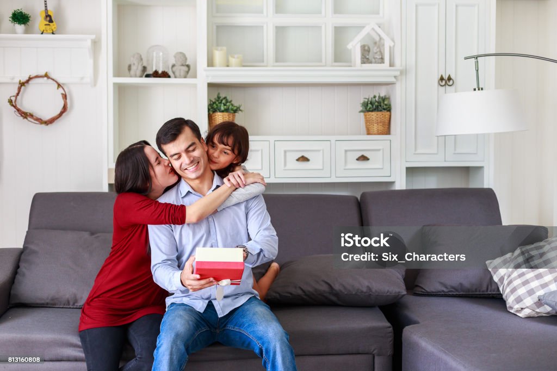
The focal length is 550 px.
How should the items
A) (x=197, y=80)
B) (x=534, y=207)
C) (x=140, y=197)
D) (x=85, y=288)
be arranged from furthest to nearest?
1. (x=534, y=207)
2. (x=197, y=80)
3. (x=85, y=288)
4. (x=140, y=197)

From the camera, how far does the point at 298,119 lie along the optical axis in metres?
3.48

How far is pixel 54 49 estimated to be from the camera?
3.28 metres

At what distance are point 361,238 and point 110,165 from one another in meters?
1.45

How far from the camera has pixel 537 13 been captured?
3.66 metres

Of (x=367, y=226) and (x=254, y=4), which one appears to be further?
(x=254, y=4)

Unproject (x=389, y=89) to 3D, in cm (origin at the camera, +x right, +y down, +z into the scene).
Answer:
(67, -58, 337)

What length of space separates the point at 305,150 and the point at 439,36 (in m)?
1.03

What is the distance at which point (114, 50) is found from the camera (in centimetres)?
315

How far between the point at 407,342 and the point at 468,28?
2031mm

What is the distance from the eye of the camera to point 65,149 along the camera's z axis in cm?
335

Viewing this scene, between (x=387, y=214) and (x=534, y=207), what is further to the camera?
(x=534, y=207)

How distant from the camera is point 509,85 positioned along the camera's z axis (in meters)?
3.66

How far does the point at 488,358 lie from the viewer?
170 cm

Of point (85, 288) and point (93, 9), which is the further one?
point (93, 9)

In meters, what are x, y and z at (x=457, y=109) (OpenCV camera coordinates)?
(0.90, -0.38, 2.78)

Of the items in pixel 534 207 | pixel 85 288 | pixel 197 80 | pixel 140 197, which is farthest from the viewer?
pixel 534 207

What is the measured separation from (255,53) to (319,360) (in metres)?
1.97

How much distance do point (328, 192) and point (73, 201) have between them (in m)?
1.56

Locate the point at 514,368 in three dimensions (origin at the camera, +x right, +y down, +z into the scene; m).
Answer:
(0.69, 0.54, 1.62)

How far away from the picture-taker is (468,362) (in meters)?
1.69

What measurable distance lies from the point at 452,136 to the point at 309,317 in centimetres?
165

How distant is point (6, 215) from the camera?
3352 millimetres
